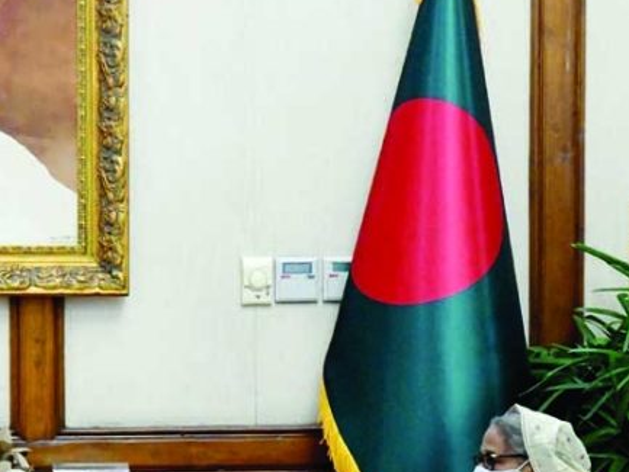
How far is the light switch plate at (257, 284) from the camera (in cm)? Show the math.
Edges: (257, 256), (257, 307)
Actual span: about 14.3 cm
Apparent span = 307 - 256 = 51 px
Focal length: about 2080 px
Depth = focal length * actual span / apparent span = 2080 * 14.3 / 51 = 583.2 cm
